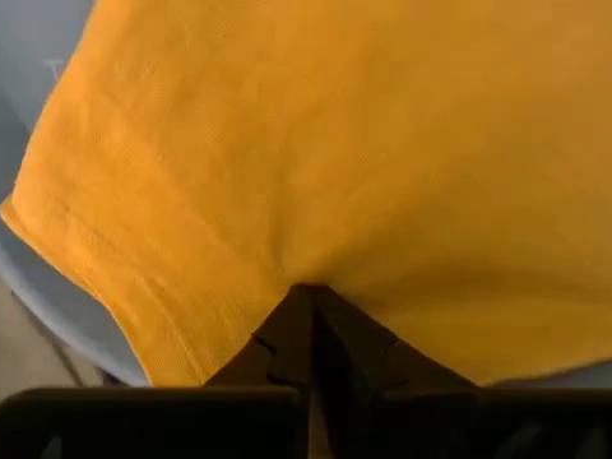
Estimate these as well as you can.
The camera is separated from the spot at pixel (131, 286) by 11.8 cm.
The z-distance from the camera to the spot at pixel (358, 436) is 6.8 cm.
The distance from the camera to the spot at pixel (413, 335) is 10.7 cm.
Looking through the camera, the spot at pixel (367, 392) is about 6.2 cm away.
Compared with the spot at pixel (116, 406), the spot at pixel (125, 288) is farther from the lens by 8.4 cm.
